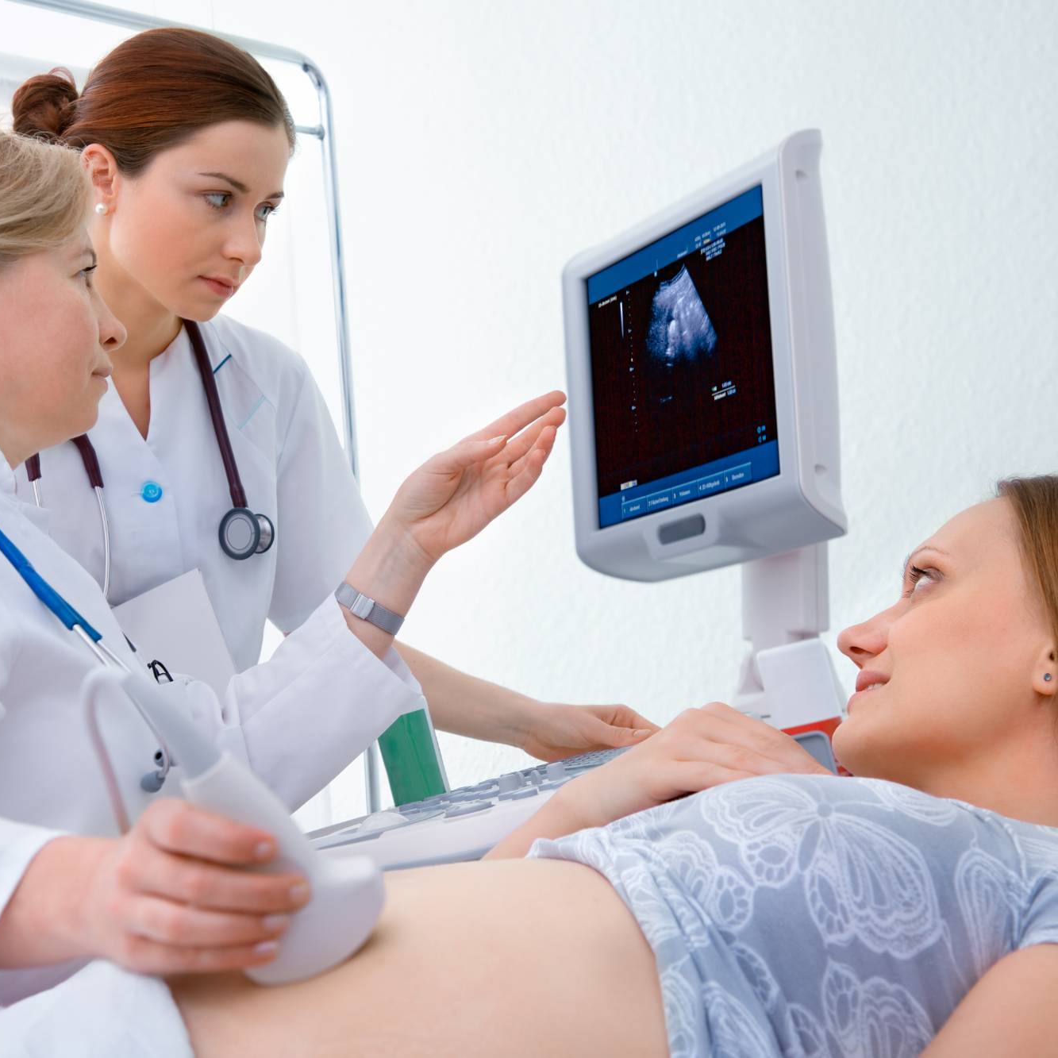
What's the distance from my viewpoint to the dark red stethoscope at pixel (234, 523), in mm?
The camera is 1952 mm from the dark red stethoscope at pixel (234, 523).
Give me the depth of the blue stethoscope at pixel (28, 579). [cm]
The camera is 146.5 cm from the blue stethoscope at pixel (28, 579).
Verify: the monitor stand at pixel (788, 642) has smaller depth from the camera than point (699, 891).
No
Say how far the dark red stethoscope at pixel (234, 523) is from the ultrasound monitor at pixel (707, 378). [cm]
Just about 47.6 cm.
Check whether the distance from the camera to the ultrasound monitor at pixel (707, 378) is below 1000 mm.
No
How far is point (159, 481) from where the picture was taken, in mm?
1913 mm from the camera.
